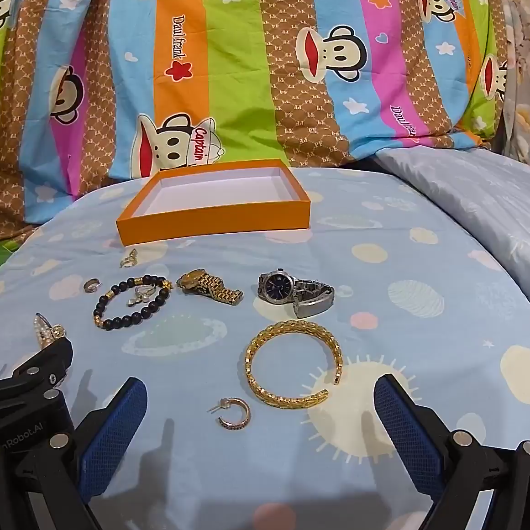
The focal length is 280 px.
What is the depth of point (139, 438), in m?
0.130
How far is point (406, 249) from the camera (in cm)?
25.8
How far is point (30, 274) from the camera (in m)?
0.267
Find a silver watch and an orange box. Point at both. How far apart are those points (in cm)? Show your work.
Silver watch: at (308, 296), depth ~ 20.0 cm
Orange box: at (258, 185), depth ~ 40.4 cm
Gap across the image ~ 17.7 cm
Depth gap = 40.4 - 20.0 = 20.4 cm
Distance = sqrt(gap across the image**2 + depth gap**2) = sqrt(17.7**2 + 20.4**2) = 27.0 cm
